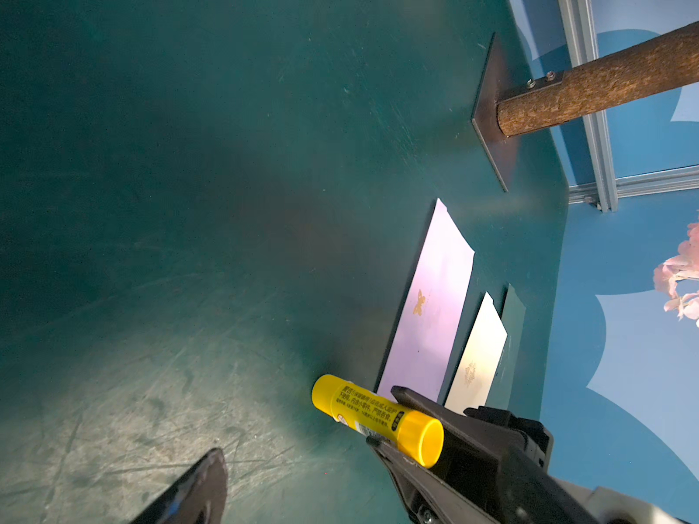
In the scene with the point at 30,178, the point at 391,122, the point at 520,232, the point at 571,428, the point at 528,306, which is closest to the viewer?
the point at 30,178

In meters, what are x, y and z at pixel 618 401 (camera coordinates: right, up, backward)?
(0.580, -0.279, -0.583)

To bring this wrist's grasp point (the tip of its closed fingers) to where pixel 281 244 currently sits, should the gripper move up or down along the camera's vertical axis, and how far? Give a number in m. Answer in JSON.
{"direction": "up", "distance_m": 0.066}

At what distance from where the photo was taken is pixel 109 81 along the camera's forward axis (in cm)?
14.1

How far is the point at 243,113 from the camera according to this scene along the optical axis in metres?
0.180

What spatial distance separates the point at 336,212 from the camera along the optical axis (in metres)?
0.226

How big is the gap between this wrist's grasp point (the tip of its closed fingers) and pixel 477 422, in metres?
0.104

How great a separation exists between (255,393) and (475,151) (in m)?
0.361

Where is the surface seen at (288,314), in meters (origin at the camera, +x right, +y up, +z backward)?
(-0.041, -0.034, -0.200)

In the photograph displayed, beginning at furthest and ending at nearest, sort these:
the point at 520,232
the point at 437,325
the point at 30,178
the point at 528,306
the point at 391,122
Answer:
the point at 528,306, the point at 520,232, the point at 437,325, the point at 391,122, the point at 30,178

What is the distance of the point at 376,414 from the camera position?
169 mm

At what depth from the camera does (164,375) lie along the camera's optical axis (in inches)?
6.05

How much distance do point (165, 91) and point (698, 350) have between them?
3.046 ft

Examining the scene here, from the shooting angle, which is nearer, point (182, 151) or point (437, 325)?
point (182, 151)

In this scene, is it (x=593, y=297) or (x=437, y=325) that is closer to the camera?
(x=437, y=325)

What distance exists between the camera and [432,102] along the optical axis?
310mm

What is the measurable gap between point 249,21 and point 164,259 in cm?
13.8

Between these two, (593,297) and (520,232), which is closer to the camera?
(520,232)

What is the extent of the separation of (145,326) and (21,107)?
93mm

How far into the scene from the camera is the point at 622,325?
62.6cm

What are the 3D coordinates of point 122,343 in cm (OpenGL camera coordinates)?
(-10.7, -3.6, -14.3)

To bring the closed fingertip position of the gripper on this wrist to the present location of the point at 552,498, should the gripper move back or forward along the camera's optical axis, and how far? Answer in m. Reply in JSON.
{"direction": "back", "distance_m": 0.029}

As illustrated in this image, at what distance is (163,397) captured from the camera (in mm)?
153

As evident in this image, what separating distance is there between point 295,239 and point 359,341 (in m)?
0.098

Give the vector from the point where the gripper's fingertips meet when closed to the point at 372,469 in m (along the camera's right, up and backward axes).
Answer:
(0.017, -0.123, -0.167)

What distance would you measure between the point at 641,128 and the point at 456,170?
1.939 ft

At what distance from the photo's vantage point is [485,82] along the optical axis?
385 millimetres
